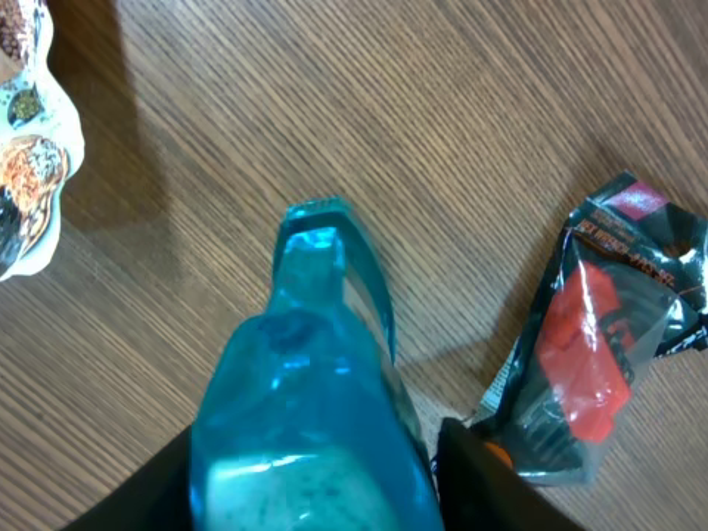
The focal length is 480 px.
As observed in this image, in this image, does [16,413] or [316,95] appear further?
[16,413]

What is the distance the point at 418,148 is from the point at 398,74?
0.088ft

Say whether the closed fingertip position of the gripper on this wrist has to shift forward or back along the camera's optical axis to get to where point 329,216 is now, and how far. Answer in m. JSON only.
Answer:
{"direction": "forward", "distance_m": 0.083}

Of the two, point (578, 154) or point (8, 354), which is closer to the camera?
point (578, 154)

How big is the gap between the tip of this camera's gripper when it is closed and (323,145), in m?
0.11

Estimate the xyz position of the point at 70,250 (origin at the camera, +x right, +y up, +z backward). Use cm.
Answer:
(-11.5, 0.6, -18.7)

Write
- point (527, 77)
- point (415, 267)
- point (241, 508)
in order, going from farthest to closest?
point (415, 267) → point (527, 77) → point (241, 508)

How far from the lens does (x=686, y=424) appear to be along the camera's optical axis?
0.22m

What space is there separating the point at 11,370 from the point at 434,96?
0.21 meters

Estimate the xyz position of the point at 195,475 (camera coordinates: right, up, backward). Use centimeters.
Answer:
(-2.4, -3.1, -7.0)

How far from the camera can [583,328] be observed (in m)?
0.18

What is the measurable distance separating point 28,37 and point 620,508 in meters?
0.31

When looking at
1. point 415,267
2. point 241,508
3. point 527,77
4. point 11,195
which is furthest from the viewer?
point 415,267

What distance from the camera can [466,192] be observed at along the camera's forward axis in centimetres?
18.4

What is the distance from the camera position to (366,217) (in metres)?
0.19

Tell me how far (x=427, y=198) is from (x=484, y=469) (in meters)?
0.13

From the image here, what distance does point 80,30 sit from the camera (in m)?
0.16

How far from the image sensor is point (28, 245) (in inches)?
5.26

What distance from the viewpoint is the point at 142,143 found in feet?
0.57

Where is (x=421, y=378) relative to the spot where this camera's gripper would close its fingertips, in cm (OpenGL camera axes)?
(3.4, -1.4, -11.6)

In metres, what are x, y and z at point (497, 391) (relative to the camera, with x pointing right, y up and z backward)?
(0.059, -0.052, -0.201)

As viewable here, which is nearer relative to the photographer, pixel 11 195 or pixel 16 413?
pixel 11 195

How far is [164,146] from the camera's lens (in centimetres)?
17.5

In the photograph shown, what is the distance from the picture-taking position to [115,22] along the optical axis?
0.16 metres

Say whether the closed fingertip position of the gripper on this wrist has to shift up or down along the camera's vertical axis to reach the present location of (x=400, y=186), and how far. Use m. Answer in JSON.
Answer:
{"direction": "up", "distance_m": 0.065}

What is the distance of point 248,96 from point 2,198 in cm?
8.8

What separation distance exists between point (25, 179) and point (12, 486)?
169 millimetres
